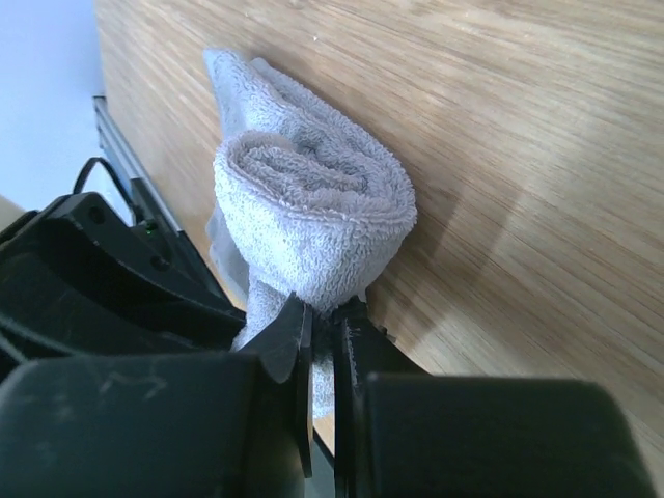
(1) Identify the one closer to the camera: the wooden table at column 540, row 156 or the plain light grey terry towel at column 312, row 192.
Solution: I'd say the wooden table.
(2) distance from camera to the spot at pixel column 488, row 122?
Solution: The spot at pixel column 488, row 122 sits about 108 millimeters away.
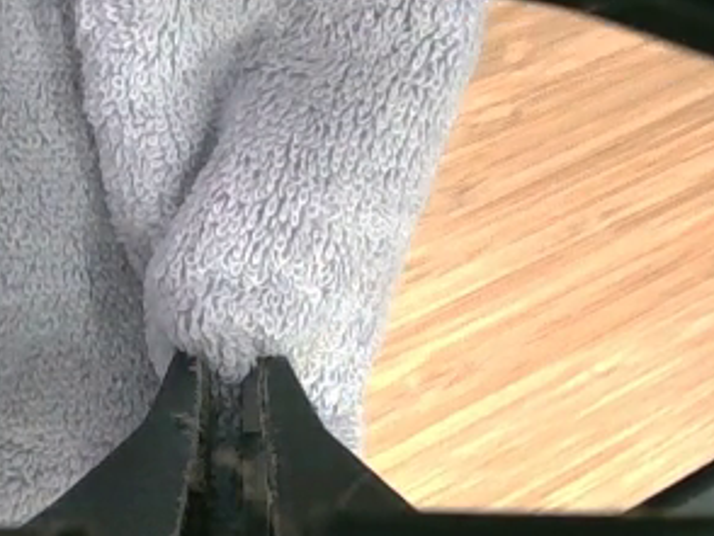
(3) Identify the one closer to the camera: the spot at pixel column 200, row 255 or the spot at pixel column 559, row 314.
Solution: I'd say the spot at pixel column 200, row 255.
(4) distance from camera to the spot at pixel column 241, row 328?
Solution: The spot at pixel column 241, row 328 sits about 134 millimeters away.
